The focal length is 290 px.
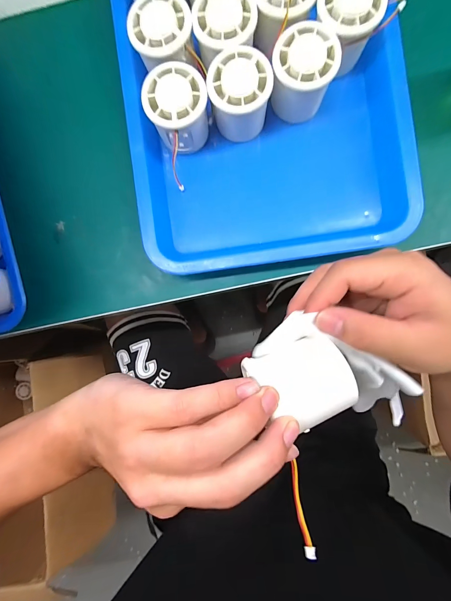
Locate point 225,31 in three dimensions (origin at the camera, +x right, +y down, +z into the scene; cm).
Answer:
(0.0, -23.5, 25.4)

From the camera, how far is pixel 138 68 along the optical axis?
28.6cm

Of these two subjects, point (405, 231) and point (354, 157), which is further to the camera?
point (354, 157)

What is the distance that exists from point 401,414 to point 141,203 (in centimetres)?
30.3

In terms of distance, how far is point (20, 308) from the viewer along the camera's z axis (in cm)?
29.9

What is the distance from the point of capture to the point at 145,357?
511mm

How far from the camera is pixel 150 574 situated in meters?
0.253

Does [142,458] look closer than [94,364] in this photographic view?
Yes

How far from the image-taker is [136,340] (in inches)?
20.65

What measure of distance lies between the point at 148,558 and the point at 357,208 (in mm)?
385

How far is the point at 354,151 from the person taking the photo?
299 mm

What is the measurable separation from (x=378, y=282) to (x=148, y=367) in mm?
421

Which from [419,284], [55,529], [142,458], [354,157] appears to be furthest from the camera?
[55,529]

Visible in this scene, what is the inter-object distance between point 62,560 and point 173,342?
23.18 inches

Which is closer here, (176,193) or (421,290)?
(421,290)

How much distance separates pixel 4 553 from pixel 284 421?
0.841 meters

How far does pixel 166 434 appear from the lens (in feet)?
0.477

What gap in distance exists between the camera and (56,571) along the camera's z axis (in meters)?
0.645

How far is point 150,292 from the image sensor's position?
0.316m

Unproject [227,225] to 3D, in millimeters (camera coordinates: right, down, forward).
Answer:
(2, -85, 328)

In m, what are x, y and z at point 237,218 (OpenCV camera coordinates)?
(0.014, -0.093, 0.330)

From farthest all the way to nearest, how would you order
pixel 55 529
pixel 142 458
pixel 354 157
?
1. pixel 55 529
2. pixel 354 157
3. pixel 142 458

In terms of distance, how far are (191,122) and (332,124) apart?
151 millimetres
